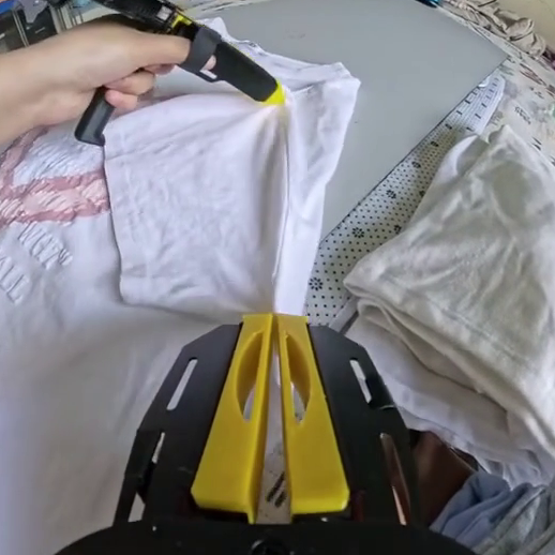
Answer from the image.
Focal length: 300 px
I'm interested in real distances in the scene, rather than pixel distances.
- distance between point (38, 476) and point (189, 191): 0.240m.
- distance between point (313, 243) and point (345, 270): 0.034m.
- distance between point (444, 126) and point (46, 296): 0.468m.
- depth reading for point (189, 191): 0.235m.
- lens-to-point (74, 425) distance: 0.153m.
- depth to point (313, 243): 0.223m.
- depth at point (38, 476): 0.134m.
